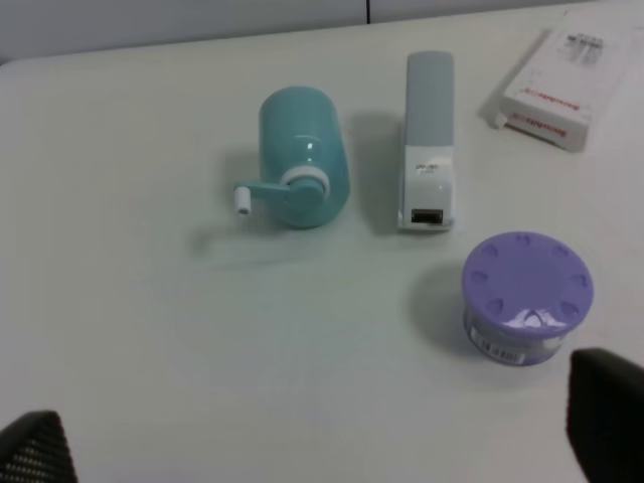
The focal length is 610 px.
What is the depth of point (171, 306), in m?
0.448
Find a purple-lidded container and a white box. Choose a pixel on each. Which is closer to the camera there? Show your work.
Purple-lidded container: pixel (528, 296), depth ≈ 36.9 cm
White box: pixel (558, 85), depth ≈ 52.4 cm
Depths: 36.9 < 52.4
Closer: purple-lidded container
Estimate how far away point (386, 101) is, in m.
0.572
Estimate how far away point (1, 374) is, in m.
0.423
